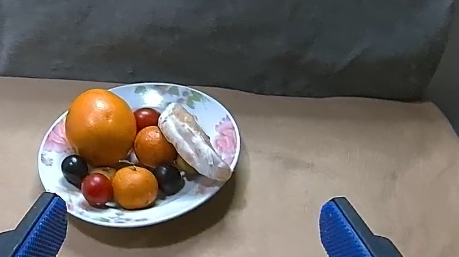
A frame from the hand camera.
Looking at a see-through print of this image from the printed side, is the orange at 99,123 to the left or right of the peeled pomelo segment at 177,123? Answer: Left
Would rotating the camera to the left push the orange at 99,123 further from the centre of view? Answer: No
